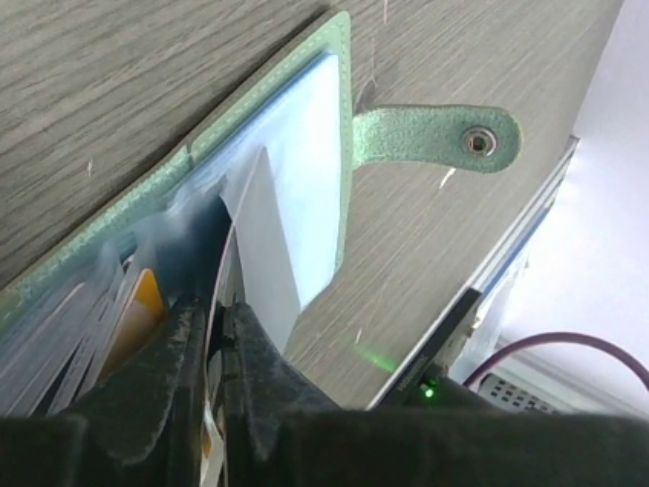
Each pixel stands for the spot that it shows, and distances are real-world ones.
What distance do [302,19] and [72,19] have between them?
0.067 m

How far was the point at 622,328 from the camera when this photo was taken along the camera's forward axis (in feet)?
2.381

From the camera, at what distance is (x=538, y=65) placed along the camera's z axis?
0.375m

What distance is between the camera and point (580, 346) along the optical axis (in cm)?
73.8

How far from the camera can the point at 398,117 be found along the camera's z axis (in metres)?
0.203

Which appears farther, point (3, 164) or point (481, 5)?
point (481, 5)

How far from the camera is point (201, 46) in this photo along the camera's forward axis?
125 mm

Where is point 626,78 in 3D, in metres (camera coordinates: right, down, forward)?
(0.240, -0.133, 0.572)

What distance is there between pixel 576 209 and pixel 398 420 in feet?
2.231

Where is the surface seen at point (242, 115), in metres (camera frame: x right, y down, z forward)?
(-0.018, -0.028, 0.146)

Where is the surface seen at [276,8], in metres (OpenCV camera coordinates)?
(-0.011, -0.050, 0.141)

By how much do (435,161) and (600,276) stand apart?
54.7 cm

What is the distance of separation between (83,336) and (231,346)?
0.033m

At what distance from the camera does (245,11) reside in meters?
0.132

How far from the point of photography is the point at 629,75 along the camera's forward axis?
569 millimetres

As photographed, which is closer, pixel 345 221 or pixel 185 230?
pixel 185 230

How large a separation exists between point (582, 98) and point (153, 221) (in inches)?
19.53

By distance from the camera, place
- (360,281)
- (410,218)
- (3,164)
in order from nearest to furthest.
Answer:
1. (3,164)
2. (360,281)
3. (410,218)

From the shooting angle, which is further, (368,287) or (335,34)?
(368,287)

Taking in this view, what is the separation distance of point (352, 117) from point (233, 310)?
87 mm

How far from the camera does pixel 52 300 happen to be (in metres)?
0.116

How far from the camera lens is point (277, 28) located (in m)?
0.145

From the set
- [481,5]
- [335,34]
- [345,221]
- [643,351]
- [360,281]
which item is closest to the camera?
[335,34]
